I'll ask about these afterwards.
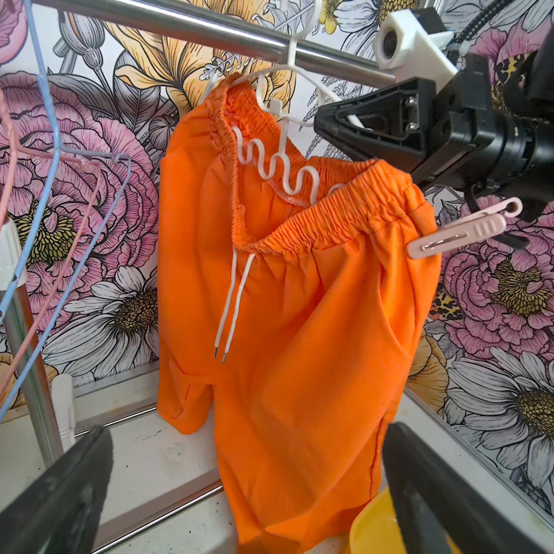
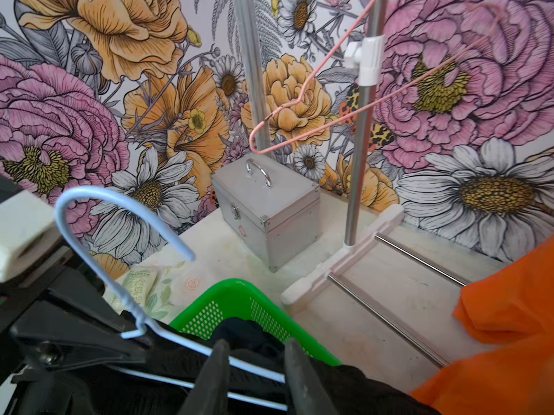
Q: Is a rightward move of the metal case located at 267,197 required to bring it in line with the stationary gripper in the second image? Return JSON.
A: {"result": false}
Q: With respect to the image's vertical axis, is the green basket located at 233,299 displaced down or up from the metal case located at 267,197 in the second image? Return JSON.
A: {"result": "down"}
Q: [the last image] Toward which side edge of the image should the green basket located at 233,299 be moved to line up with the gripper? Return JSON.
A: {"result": "right"}
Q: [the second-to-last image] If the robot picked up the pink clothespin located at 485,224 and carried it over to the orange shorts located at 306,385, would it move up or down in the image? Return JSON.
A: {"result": "down"}
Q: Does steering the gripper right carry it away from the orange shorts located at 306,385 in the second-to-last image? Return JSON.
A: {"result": false}
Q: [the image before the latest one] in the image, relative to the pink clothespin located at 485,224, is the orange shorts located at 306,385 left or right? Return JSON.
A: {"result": "left"}
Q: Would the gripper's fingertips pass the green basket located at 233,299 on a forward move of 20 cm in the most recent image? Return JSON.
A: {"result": false}
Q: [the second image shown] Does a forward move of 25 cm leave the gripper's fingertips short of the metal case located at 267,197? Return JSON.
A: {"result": true}
